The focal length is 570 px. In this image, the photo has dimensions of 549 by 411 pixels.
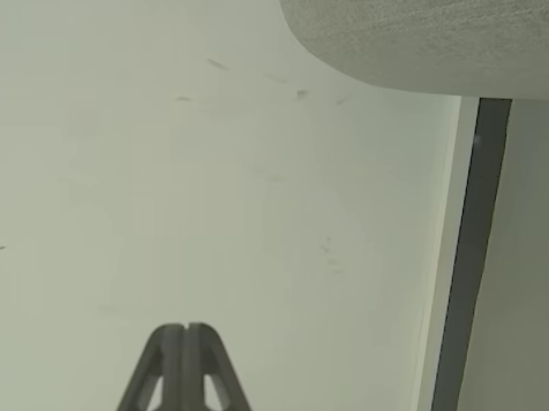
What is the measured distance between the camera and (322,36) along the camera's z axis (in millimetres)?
411

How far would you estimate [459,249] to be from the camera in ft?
2.378

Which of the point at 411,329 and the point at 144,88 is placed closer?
the point at 144,88

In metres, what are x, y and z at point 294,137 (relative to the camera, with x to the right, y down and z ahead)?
(0.020, -0.073, 0.647)

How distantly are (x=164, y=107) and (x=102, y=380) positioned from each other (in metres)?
0.335

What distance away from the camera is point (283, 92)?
24.91 inches

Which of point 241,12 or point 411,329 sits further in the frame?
point 411,329

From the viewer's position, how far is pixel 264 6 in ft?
1.997

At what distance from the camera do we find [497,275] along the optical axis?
0.704 meters

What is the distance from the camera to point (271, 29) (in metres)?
0.616

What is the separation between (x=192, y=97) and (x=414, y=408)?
20.28 inches

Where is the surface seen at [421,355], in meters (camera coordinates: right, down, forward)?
(0.198, 0.201, 0.748)

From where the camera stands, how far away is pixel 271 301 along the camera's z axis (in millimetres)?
683

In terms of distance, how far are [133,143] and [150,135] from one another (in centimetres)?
2.0

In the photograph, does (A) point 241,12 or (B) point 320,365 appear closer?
(A) point 241,12

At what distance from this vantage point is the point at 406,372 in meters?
0.756

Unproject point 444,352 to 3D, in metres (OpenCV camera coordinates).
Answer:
(0.230, 0.199, 0.755)

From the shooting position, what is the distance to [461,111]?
0.675 metres

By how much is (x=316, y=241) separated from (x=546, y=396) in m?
0.310

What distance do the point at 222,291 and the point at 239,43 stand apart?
0.272 metres

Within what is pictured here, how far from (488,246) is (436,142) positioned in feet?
0.496
